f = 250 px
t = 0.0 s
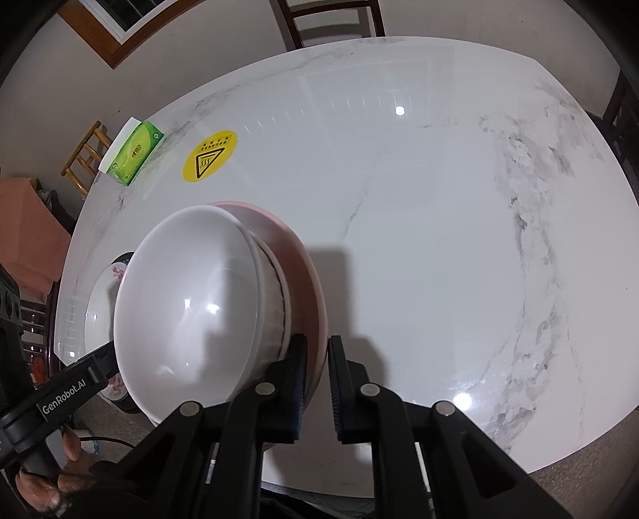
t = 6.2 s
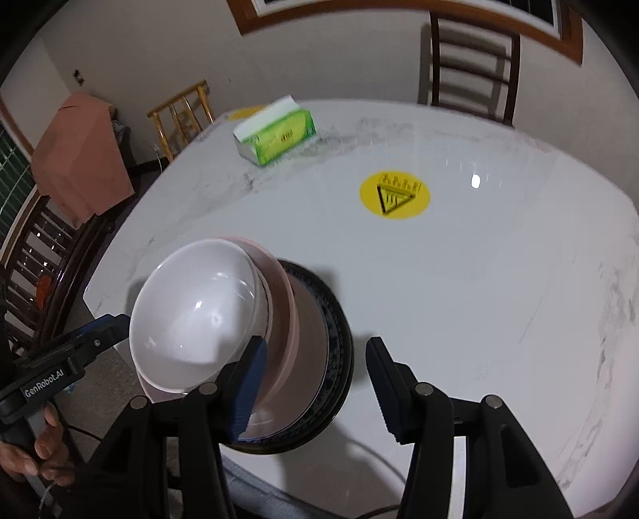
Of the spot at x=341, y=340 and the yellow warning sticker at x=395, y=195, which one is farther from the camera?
yellow warning sticker at x=395, y=195
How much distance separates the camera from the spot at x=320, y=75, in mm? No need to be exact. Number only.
855
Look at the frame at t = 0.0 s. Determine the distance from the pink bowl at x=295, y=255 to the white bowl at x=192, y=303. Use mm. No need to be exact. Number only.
82
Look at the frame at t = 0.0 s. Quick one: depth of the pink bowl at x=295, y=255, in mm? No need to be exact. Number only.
127
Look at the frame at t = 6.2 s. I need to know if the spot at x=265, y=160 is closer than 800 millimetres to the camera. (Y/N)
Y.
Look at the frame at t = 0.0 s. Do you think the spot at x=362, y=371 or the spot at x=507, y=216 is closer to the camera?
spot at x=362, y=371
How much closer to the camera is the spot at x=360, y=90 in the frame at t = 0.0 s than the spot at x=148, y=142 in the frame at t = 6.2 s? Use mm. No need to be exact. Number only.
1322
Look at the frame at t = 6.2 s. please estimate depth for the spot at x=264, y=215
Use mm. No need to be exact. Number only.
343
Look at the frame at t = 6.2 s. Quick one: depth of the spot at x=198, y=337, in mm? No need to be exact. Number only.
186
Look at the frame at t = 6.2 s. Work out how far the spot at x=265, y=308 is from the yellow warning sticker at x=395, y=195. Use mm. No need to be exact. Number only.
252
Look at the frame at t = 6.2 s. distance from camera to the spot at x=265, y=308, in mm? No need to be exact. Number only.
142
